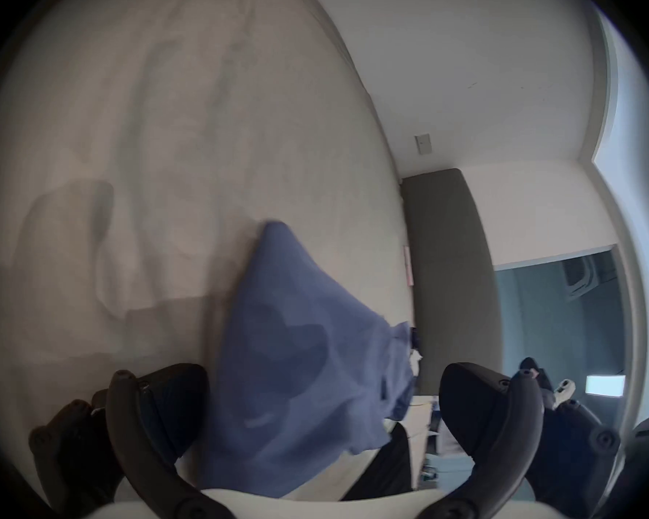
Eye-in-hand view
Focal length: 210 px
1. which is nearer, the spot at pixel (362, 132) or the spot at pixel (325, 169)
the spot at pixel (325, 169)
2. How much greater is the camera distance to the spot at pixel (333, 227) than to the spot at pixel (224, 136)? Measure in inches. No need to be exact.
5 inches
3. Find the distance between the spot at pixel (245, 256) and the camera. Measure in inches. No need to be exact.
5 inches
4. Could you estimate how far the spot at pixel (177, 271) is from the camera? Measure in inches. No need to be exact.
3 inches
5. Between the spot at pixel (177, 271) and the spot at pixel (325, 169), what's the distance? Measure in inches. No need to be exact.
8 inches
6. dist the spot at pixel (224, 136) to the spot at pixel (166, 343)? Measure in inches. No need to be exact.
5 inches
